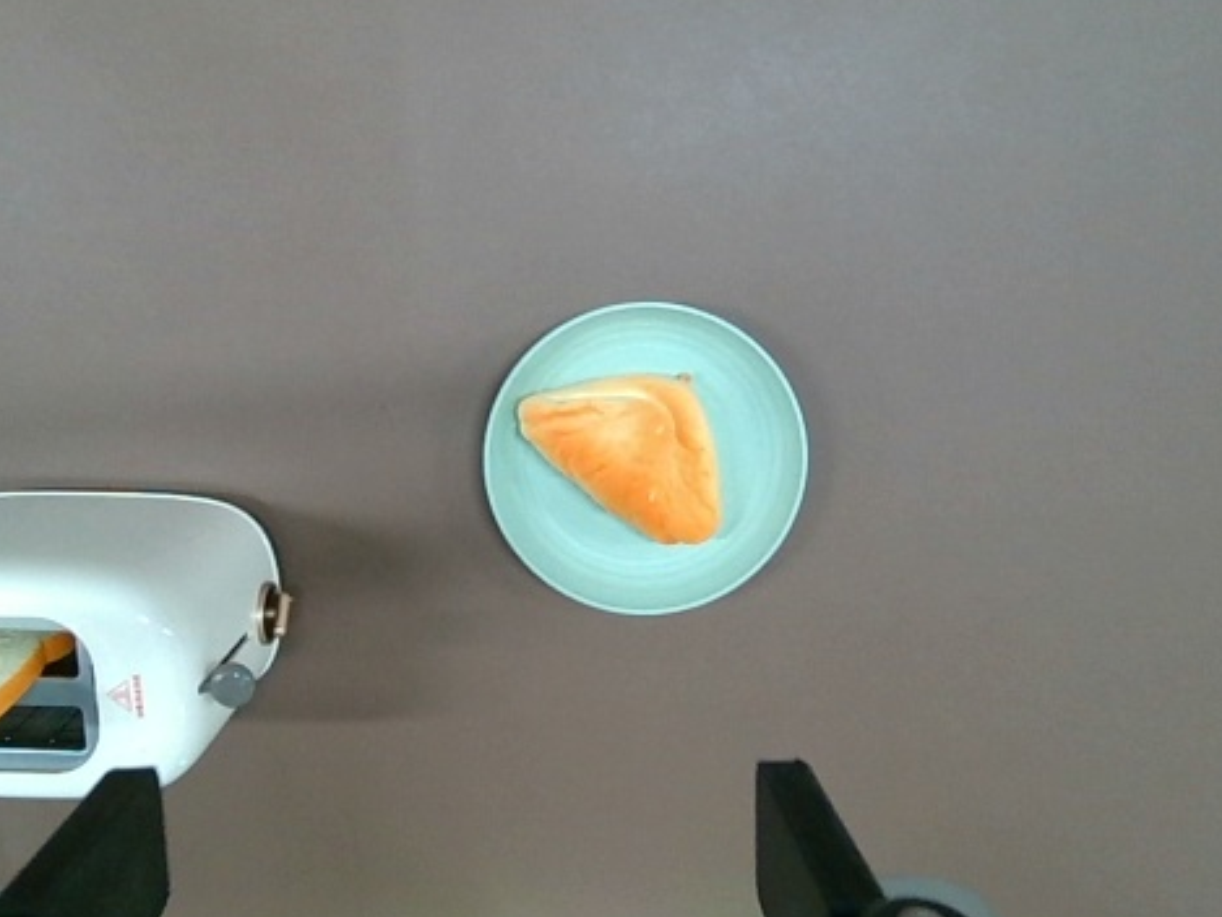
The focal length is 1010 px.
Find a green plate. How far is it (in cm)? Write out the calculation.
Location: (545, 527)
Edge pixels: (483, 459), (806, 459)
Apparent size = 806 - 483 = 323 px
Physical size ≈ 20.2 cm
Distance = focal length × physical size / apparent size = 1010 × 20.2 / 323 = 63.2 cm
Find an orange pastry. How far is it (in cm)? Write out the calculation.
Location: (631, 451)
Edge pixels: (563, 474), (715, 453)
Apparent size = √((715 - 563)² + (474 - 453)²) = 153 px
Physical size ≈ 9.5 cm
Distance = focal length × physical size / apparent size = 1010 × 9.5 / 153 = 62.7 cm
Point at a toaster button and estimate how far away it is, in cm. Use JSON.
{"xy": [225, 686], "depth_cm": 53.3}
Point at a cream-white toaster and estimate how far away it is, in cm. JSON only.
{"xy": [79, 561], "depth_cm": 53.9}
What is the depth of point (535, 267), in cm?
62.4
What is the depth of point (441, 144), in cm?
61.3
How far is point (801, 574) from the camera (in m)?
0.653
